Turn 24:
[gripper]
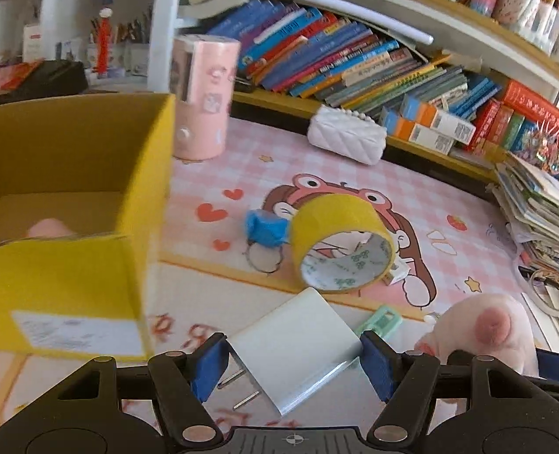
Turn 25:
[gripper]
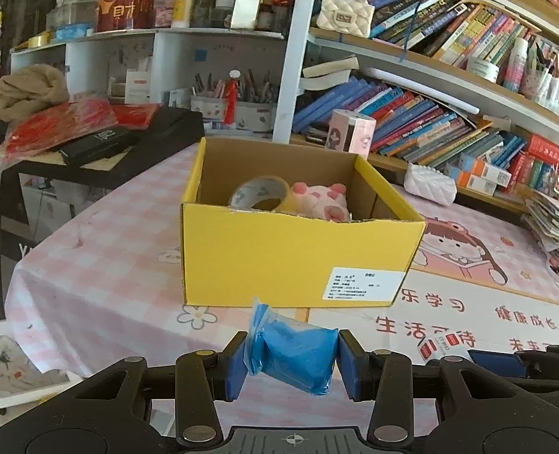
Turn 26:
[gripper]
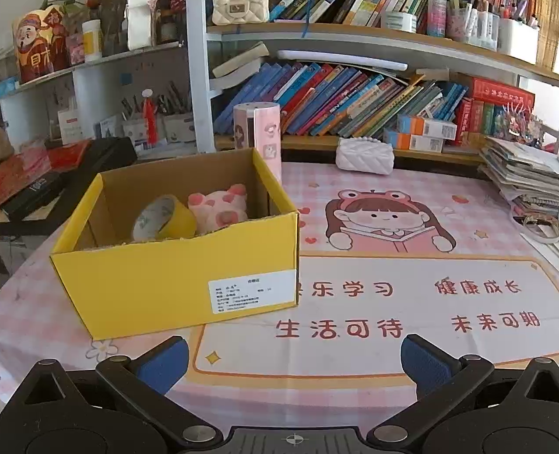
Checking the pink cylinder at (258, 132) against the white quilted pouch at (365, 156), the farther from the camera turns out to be the white quilted pouch.
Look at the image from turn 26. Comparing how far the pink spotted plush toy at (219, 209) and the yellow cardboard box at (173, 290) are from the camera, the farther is the pink spotted plush toy.
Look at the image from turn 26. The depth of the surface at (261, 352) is 303 millimetres.
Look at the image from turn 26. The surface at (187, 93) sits 943 millimetres from the camera.
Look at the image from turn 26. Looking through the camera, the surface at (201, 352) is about 303 millimetres away.
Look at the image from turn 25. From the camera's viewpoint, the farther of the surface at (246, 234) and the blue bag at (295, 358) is the surface at (246, 234).
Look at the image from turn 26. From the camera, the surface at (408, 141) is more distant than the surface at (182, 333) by 412 millimetres.
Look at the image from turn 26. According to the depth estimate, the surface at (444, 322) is 324 millimetres from the camera.
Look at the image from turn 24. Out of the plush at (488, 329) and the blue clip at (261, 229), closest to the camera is the plush.
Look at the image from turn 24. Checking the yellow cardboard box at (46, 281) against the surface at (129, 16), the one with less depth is the yellow cardboard box at (46, 281).
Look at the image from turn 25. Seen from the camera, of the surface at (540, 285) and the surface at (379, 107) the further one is the surface at (379, 107).
